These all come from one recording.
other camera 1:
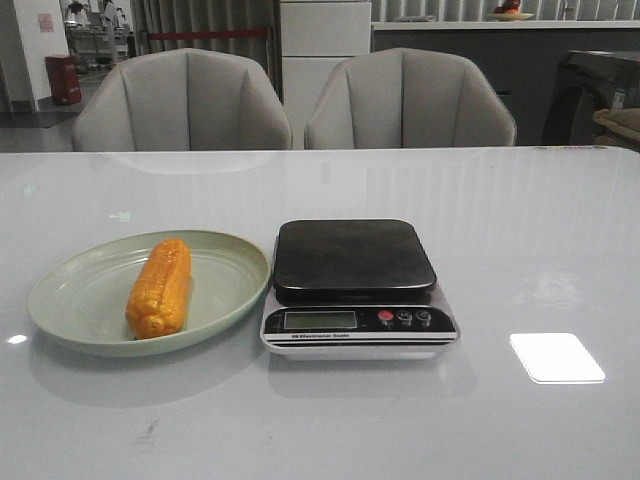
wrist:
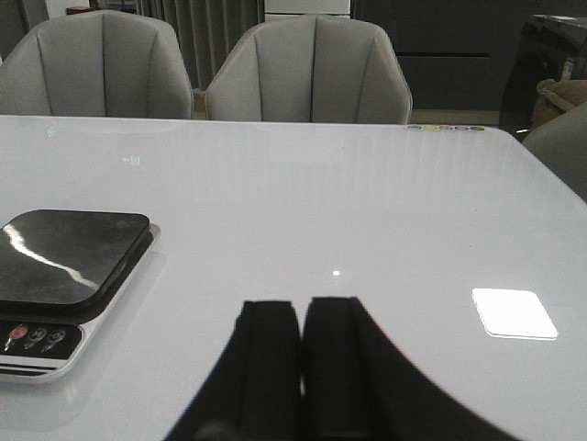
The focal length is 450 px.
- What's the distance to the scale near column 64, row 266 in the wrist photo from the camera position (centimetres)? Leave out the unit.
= 38.0
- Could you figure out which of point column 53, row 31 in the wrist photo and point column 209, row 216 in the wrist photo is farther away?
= point column 53, row 31 in the wrist photo
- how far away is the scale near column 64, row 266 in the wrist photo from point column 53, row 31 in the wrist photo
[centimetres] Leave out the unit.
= 95.8
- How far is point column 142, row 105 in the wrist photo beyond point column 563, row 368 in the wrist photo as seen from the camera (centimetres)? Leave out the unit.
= 80.3
